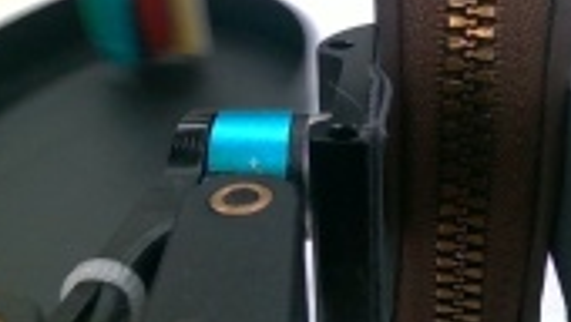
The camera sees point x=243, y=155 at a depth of 9.3 cm.
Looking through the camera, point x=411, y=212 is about 9.4 cm away.
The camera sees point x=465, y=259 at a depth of 9.4 cm.
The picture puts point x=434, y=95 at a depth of 8.6 cm.
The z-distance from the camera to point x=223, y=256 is 6.6 cm.
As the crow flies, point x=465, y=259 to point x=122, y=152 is 25.3 cm.
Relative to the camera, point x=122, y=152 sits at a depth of 32.9 cm.
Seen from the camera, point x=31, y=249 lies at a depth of 28.9 cm.
